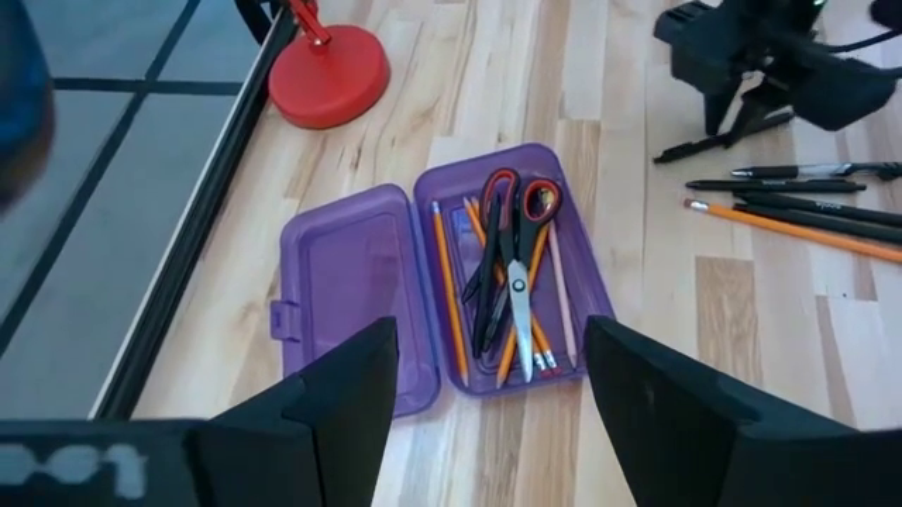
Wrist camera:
Input: After rotating the image 360 degrees, is the orange pencil at (x=832, y=240) on the left or right of the red-handled scissors at (x=530, y=204)?
Output: Right.
Input: If I push the orange pencil at (x=832, y=240) from its right side, will it move toward the centre or away from the centre of the photo?
Output: Toward the centre.
Input: Is 'go right' good advice for getting the gripper to the slim black pen at (x=765, y=199), judging by the camera view?
Output: Yes.
Input: Looking at a see-through print of this image from the printed side, is the red-handled scissors at (x=530, y=204) to the left or right of the slim black pen at (x=765, y=199)?
Output: Left.
